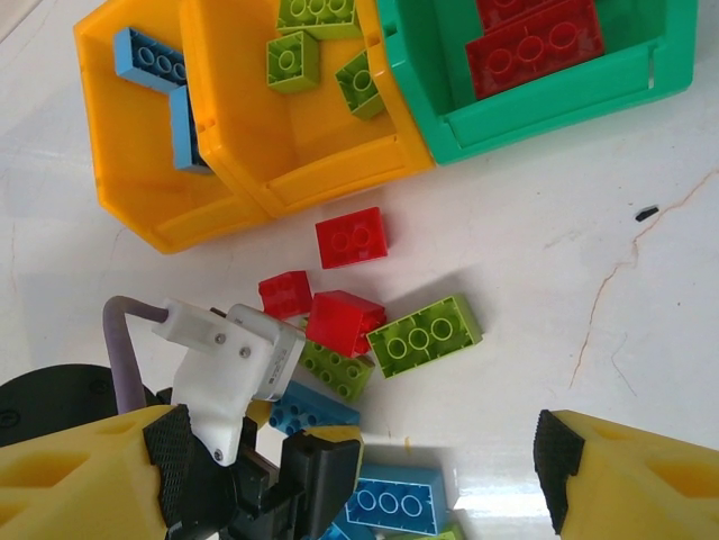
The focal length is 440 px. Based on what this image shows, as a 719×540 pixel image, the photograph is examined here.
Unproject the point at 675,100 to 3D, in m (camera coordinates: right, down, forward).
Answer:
(0.160, -0.085, 0.220)

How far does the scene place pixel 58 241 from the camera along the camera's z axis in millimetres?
497

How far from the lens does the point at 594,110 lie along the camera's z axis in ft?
0.69

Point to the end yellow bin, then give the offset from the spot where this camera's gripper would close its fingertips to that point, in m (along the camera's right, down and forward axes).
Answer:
(124, 197), offset (-0.180, -0.089, 0.242)

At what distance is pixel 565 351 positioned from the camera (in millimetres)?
248

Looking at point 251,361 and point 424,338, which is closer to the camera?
point 251,361

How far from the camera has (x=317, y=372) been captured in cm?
31.6

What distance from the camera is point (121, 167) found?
33.8 centimetres

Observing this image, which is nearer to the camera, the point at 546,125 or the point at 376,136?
the point at 546,125

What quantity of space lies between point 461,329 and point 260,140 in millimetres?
179

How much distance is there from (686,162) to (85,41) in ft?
1.33

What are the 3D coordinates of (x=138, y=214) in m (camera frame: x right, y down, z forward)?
(-0.171, -0.044, 0.343)

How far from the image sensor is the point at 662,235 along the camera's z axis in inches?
8.84

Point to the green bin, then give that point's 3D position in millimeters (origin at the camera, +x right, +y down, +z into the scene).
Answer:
(562, 107), at (100, -79, 213)

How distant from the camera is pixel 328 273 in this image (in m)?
0.32

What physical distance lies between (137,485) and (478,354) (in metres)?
0.23

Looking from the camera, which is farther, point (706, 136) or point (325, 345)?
point (325, 345)

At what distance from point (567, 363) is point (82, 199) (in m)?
0.49

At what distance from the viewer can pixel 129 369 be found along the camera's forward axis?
161mm
